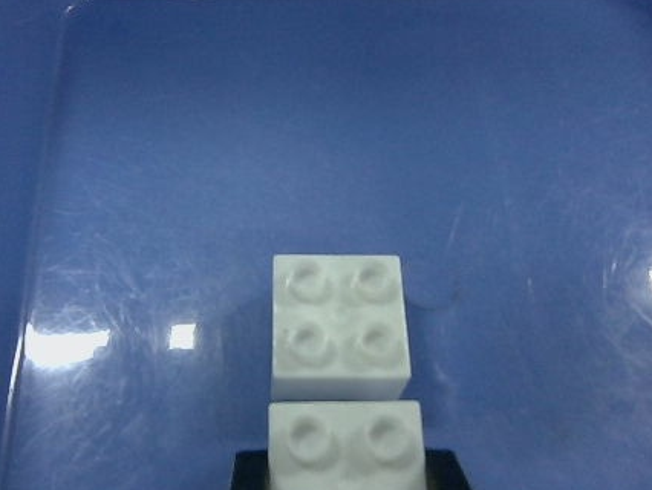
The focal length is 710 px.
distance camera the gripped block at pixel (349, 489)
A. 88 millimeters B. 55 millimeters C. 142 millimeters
C.
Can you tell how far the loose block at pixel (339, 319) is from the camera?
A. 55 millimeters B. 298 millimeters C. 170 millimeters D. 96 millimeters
C.
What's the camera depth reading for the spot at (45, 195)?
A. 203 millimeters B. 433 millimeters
A.
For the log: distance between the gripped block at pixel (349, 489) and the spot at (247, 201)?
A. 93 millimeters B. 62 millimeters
A.
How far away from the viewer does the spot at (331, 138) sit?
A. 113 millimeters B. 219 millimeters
B.
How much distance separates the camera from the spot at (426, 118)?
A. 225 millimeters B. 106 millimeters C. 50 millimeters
A.
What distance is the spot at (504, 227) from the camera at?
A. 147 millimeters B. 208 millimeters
B.
